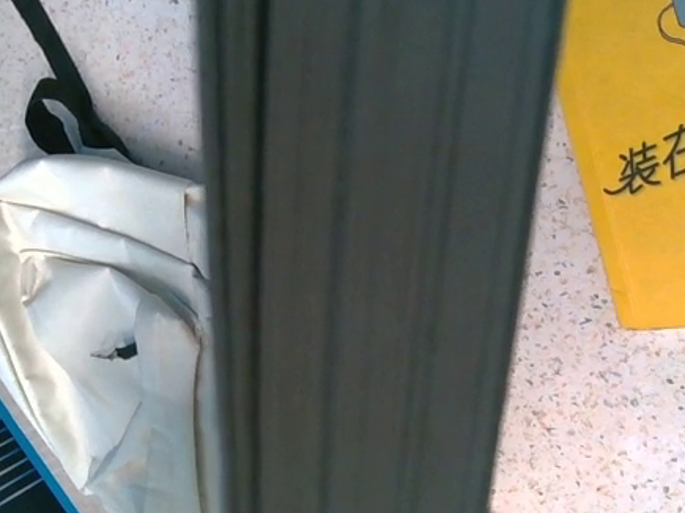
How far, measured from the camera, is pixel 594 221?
22.1 centimetres

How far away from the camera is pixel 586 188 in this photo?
0.717 feet

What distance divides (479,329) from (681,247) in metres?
0.18

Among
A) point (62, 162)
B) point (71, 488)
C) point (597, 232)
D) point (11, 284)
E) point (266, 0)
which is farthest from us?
point (71, 488)

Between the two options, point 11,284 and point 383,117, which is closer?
point 383,117

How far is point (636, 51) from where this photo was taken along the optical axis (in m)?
0.20

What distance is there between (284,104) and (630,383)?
0.772 feet

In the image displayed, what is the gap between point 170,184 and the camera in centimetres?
34.7

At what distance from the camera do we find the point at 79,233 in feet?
1.30

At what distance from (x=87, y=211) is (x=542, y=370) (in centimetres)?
28.6

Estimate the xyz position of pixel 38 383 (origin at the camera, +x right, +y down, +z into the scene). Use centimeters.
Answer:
(-23.7, 9.9, 47.2)

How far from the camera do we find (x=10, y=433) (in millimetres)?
854

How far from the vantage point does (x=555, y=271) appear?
24.9 centimetres

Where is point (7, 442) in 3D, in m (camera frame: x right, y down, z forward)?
(-0.472, 0.262, 0.845)

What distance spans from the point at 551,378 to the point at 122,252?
26.1cm

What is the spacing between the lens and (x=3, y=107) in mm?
514

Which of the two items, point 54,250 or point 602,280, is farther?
point 54,250

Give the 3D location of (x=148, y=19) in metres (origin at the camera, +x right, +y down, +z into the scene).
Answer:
(-0.110, -0.134, 0.359)

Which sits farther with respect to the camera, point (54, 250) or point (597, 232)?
point (54, 250)

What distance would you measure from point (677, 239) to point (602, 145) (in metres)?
0.04

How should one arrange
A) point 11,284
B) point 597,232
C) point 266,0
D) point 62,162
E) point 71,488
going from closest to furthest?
point 266,0
point 597,232
point 62,162
point 11,284
point 71,488

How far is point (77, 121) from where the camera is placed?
42.1cm
